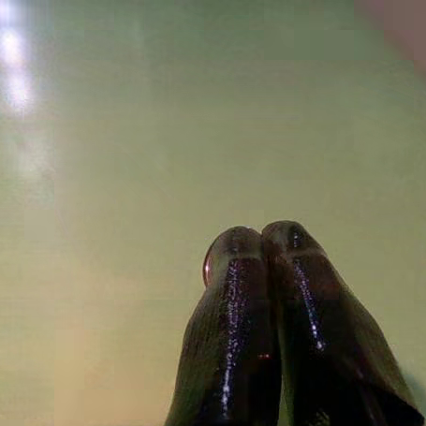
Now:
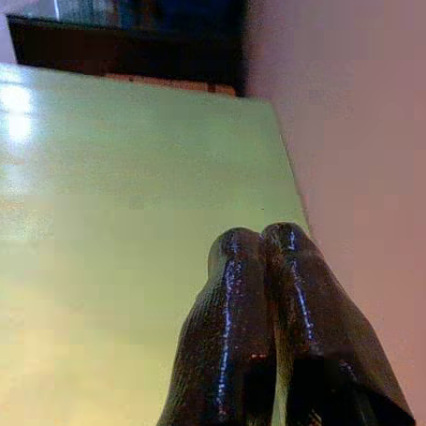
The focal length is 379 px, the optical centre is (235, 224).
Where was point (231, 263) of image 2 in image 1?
on the gripper
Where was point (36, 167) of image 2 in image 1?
[51, 52]
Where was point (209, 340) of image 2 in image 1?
on the gripper
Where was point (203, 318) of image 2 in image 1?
on the gripper
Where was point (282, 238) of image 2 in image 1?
on the gripper
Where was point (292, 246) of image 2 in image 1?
on the gripper
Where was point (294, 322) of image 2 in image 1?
on the gripper
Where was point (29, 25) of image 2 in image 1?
out of view
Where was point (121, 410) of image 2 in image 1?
out of view
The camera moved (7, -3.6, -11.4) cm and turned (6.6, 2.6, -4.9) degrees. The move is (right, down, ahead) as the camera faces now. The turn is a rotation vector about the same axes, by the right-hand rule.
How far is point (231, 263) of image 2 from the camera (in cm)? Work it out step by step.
Same point in image 1: it moves with the camera, so can't triangulate
Depth by eye ≈ 7.7 cm
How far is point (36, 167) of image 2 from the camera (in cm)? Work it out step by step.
Same point in image 1: (51, 52)
Lens distortion: small
Without the rotation = (51, 52) rotated by (-6.6, -2.6, 4.9) degrees = (52, 84)
Disparity in y = 84 − 167 = -83 px
Pixels from centre = 84 − 224 = -140 px
Depth = (focal length × move down − pixels from centre × move ahead) ÷ disparity = (379 × (-3.6) − (-140) × (-11.4)) ÷ (-83) = (-1364.4 − 1596) ÷ (-83) = -2960.4 ÷ (-83) = 35.7 cm
